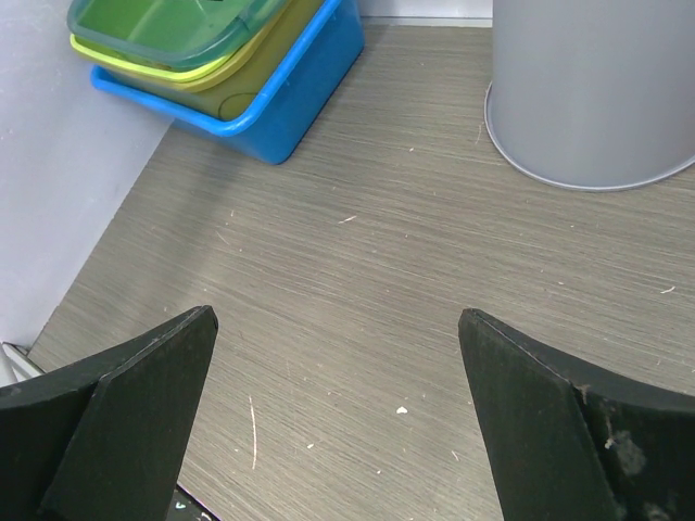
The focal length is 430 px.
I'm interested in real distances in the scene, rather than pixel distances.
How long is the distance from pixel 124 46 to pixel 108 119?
24.6 cm

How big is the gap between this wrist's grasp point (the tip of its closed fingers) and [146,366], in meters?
0.067

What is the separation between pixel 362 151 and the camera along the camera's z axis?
58.0cm

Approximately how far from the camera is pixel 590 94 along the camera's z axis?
1.153 feet

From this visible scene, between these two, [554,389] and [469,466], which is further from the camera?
[469,466]

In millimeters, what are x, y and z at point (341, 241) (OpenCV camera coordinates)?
(0, -30, 537)

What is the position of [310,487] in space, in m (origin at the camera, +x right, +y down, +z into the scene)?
(-0.033, 0.229, 0.437)

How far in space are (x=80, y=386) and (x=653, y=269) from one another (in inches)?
18.40

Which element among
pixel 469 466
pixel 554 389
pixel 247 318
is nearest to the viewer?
pixel 554 389

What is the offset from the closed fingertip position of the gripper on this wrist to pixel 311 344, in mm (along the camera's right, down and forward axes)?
(-33, 74, 348)

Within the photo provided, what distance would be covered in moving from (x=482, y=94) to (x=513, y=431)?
0.528 meters

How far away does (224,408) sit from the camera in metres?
0.507

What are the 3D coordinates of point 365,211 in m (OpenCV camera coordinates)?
(0.030, -0.069, 0.541)

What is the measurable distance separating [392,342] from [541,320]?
0.151 m

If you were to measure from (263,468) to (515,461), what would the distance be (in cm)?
41.8

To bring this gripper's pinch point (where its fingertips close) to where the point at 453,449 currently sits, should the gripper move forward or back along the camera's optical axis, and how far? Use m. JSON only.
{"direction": "forward", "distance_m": 0.252}

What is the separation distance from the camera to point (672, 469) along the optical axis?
5.7 centimetres

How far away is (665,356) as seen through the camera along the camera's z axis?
0.368 metres

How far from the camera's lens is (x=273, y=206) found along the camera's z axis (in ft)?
1.972

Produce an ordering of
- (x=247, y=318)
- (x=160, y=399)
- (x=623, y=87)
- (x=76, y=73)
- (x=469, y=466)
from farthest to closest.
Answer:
(x=76, y=73)
(x=247, y=318)
(x=469, y=466)
(x=623, y=87)
(x=160, y=399)

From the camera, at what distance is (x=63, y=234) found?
726 mm

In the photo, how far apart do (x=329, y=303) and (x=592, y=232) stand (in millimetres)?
291

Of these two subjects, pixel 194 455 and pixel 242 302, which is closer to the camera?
pixel 194 455

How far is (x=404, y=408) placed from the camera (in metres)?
0.432

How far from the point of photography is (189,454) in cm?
50.0

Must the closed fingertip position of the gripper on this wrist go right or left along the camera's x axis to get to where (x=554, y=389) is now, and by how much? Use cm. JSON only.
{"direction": "right", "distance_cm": 4.4}

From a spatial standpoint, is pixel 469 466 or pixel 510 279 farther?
pixel 510 279
